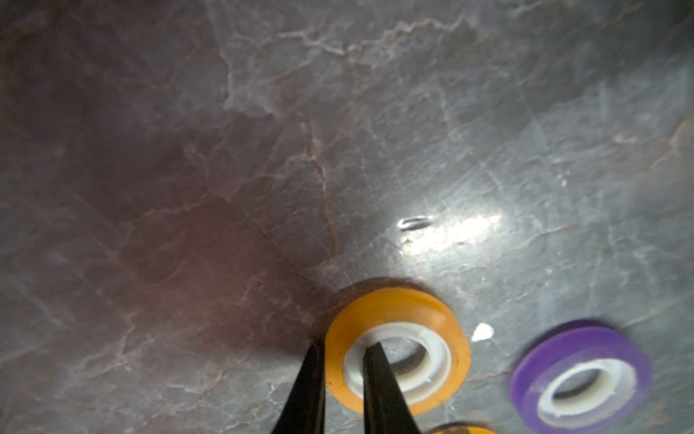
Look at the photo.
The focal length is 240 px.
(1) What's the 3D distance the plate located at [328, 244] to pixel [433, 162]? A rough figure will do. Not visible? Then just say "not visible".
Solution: not visible
(2) Could you work out the distance between the orange roll located at [398, 312] and pixel [210, 88]? A rough figure will do. Not visible? Then just say "not visible".
Solution: 0.08 m
(3) Determine whether pixel [93, 420] or pixel [382, 94] is closer to the camera.
Solution: Pixel [382, 94]
